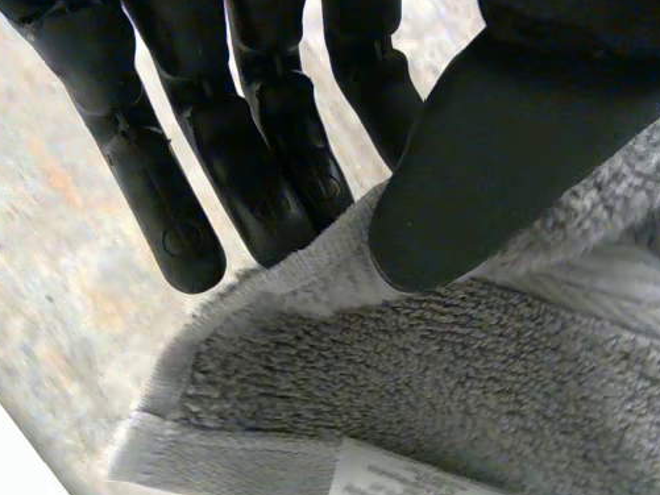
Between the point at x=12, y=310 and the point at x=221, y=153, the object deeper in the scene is the point at x=12, y=310.
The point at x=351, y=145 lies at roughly 75.1 cm from the camera.
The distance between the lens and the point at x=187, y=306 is 70.3 cm.
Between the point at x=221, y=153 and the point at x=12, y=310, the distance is 66.6 cm.
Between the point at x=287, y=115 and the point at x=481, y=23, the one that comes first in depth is the point at x=287, y=115.
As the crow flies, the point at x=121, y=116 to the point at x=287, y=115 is 4.2 cm.
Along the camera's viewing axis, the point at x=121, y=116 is 12.7 cm out.
